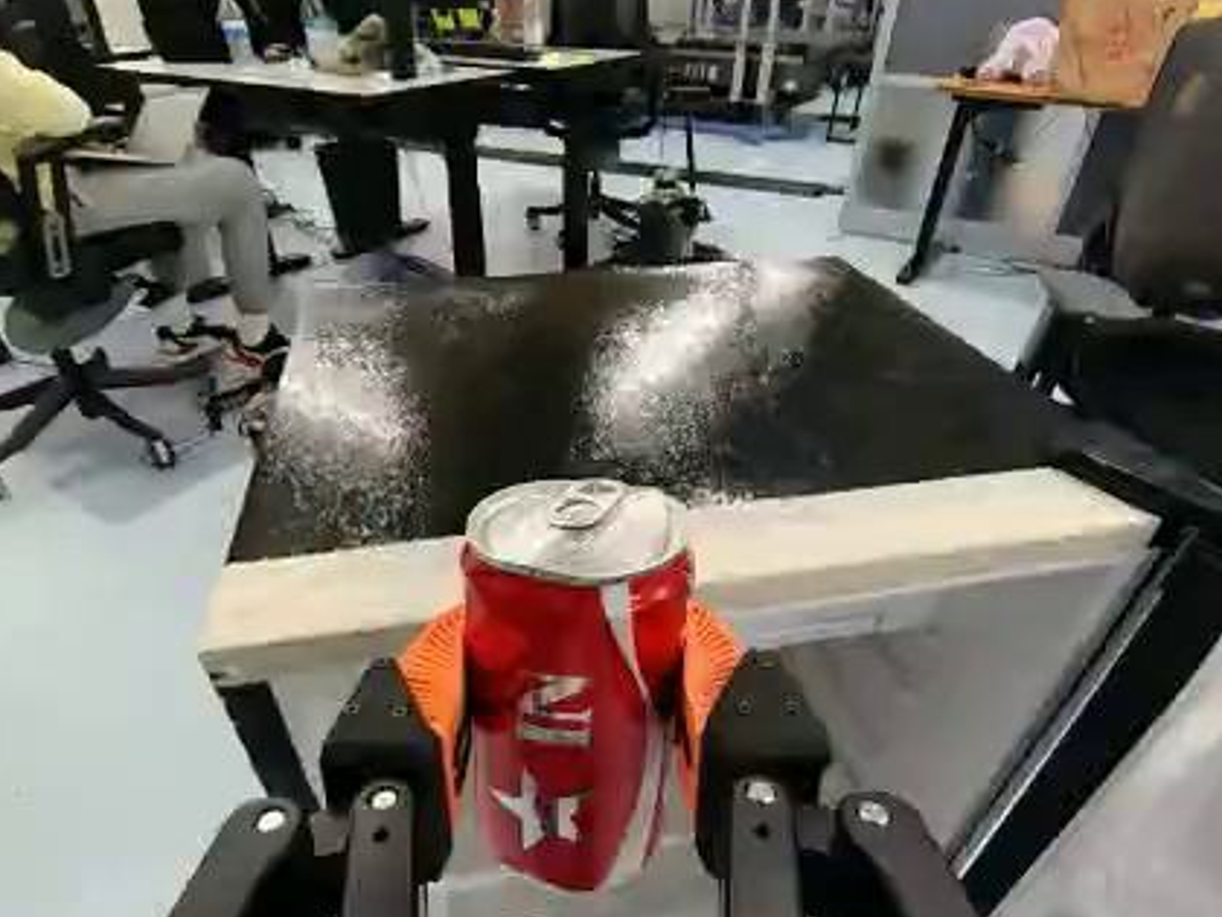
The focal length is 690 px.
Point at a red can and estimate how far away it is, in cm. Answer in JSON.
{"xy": [577, 569], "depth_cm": 15.2}
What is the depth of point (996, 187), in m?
2.996
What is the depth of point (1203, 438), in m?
1.037
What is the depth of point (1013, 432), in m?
0.387
